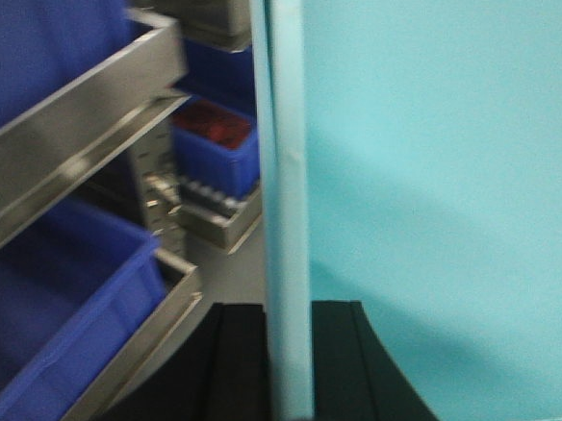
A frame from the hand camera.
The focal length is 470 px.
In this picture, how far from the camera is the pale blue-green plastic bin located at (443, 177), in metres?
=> 0.185
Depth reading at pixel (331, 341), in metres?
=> 0.093
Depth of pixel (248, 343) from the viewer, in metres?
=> 0.094
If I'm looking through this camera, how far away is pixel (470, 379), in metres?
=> 0.220
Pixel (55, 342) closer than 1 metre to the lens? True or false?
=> True
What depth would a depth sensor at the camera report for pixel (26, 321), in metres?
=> 0.857
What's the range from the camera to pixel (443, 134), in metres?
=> 0.179
